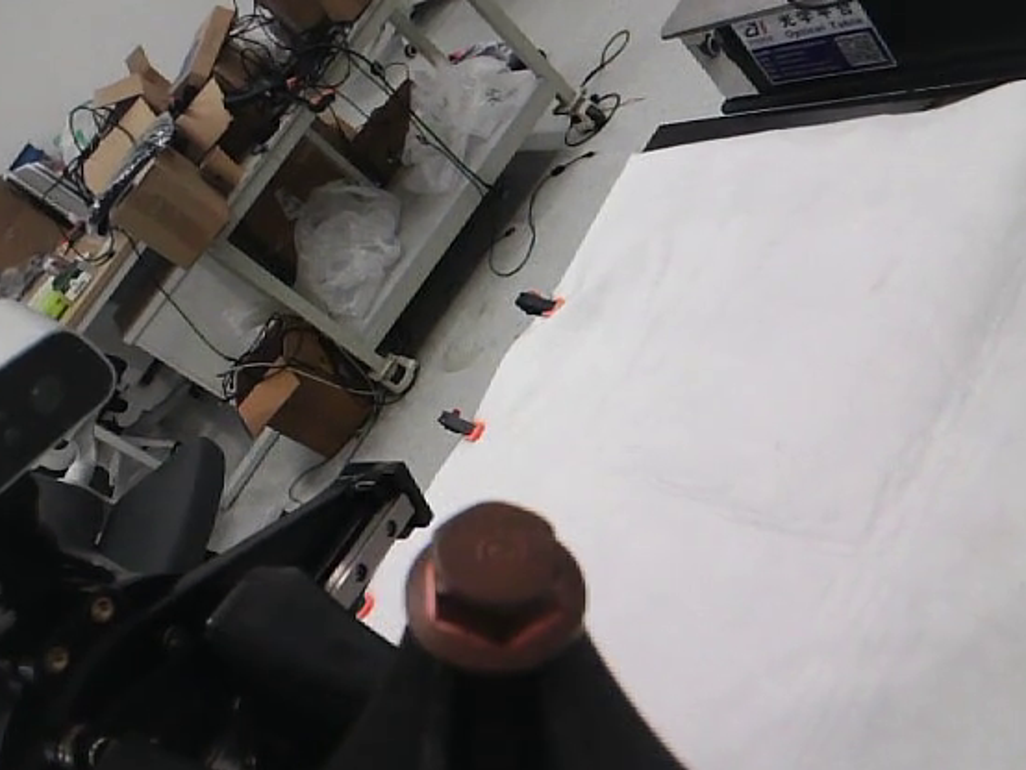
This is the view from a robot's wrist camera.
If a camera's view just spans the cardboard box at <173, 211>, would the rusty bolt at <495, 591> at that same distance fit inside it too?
yes
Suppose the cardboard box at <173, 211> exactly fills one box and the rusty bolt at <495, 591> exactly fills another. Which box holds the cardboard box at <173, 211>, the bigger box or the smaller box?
the bigger box
